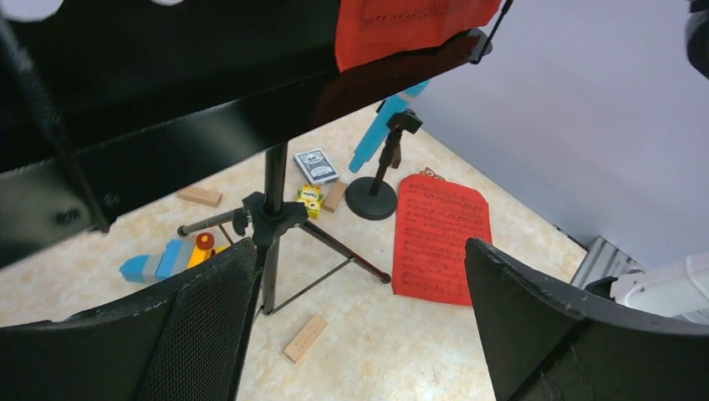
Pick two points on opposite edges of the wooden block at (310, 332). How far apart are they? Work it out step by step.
Real size ≈ 7.5 cm
Opposite edges: (288, 357), (323, 318)
Apparent size = sqrt((323 - 288)^2 + (357 - 318)^2) = 52 px
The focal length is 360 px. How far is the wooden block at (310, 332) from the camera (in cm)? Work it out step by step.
Depth = focal length * real size / apparent size = 360 * 7.5 / 52 = 51.9 cm
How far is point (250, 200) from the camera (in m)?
0.371
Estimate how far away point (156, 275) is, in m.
0.523
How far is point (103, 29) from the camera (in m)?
0.125
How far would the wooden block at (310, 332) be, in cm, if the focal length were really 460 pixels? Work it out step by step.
Depth = focal length * real size / apparent size = 460 * 7.5 / 52 = 66.3 cm
